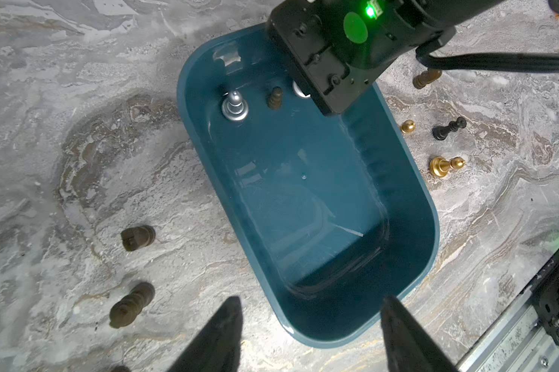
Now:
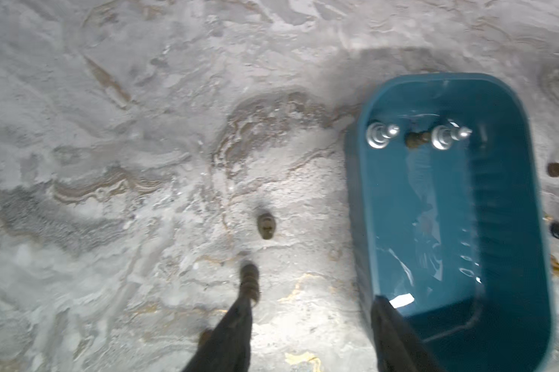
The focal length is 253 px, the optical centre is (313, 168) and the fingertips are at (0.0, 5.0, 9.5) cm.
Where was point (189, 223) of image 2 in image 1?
[52, 270]
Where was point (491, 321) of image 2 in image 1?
[399, 234]
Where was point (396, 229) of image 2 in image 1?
[286, 189]
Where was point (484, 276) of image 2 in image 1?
[382, 197]
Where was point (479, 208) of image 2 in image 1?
[358, 139]
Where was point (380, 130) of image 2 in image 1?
[230, 101]
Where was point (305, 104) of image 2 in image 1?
[150, 104]
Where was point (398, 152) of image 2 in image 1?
[264, 116]
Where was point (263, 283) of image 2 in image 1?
[162, 295]
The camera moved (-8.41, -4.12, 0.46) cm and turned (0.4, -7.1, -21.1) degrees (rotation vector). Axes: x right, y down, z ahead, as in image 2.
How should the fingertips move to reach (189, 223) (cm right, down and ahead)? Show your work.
Same point in image 1: (52, 270)
Lens distortion: small
With the camera's turn undone = (52, 270) rotated by (-0.4, 7.1, 21.1) degrees = (93, 176)
Disparity in x = 93 - 189 = -96 px
Pixels from centre = 93 - 313 = -220 px
Depth = (focal length × move right - pixels from centre × move ahead) / disparity = (253 × (-8.41) - (-220) × 0.46) / (-96) = (-2127.73 - (-101.2)) / (-96) = -2026.53 / (-96) = 21.1 cm
Right of the camera ≈ -10.4 cm
Down from the camera ≈ 4.3 cm
Offset = (right, down, depth) - fingertips = (-10.4, 4.3, 21.1) - (0.0, 5.0, 9.5) = (-10.4, -0.7, 11.6) cm
Would the fingertips close on that exact spot? no
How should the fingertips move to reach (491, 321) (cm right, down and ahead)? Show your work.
Same point in image 1: (399, 234)
Lens distortion: small
With the camera's turn undone = (399, 234) rotated by (-0.4, 7.1, 21.1) degrees = (403, 273)
Disparity in x = 403 - 491 = -88 px
Pixels from centre = 403 - 313 = 90 px
Depth = (focal length × move right - pixels from centre × move ahead) / disparity = (253 × (-8.41) - 90 × 0.46) / (-88) = (-2127.73 - 41.4) / (-88) = -2169.13 / (-88) = 24.6 cm
Right of the camera ≈ 17.3 cm
Down from the camera ≈ 13.9 cm
Offset = (right, down, depth) - fingertips = (17.3, 13.9, 24.6) - (0.0, 5.0, 9.5) = (17.3, 8.9, 15.1) cm
Would the fingertips close on that exact spot? no
